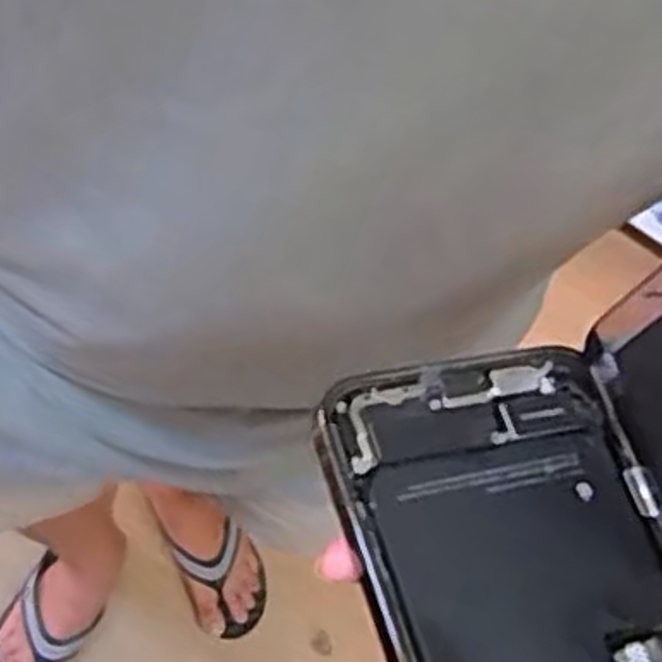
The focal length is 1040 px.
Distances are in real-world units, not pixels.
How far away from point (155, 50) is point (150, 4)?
14 mm

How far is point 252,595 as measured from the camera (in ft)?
4.391

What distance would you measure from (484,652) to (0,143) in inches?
7.17

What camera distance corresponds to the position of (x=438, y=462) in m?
0.247

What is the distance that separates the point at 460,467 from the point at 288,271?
0.319 ft

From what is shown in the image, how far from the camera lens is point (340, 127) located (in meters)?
0.261

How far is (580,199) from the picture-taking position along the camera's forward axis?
0.975ft

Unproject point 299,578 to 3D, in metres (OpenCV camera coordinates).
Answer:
(-0.045, 0.348, 1.446)

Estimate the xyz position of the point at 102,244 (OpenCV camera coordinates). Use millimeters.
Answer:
(-70, -27, 314)

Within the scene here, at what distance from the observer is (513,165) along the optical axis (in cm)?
27.9

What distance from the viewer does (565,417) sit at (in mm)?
264

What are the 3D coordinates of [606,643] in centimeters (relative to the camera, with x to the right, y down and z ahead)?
(6.0, 7.0, 23.9)

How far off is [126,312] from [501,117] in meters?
0.146

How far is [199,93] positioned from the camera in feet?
0.829

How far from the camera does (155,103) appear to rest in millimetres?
258

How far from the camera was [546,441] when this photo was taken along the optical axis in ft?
0.848
